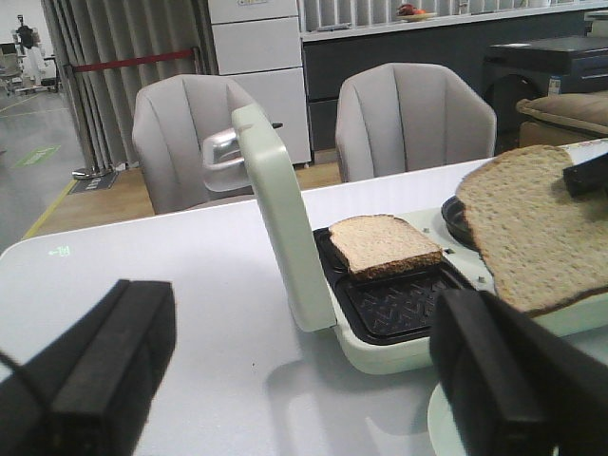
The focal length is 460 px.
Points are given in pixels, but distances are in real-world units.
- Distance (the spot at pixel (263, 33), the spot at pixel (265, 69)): 0.229 m
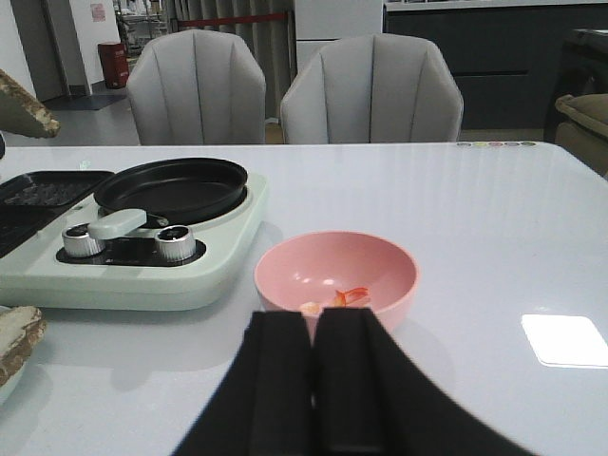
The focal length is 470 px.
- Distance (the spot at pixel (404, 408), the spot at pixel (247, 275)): 0.416 m
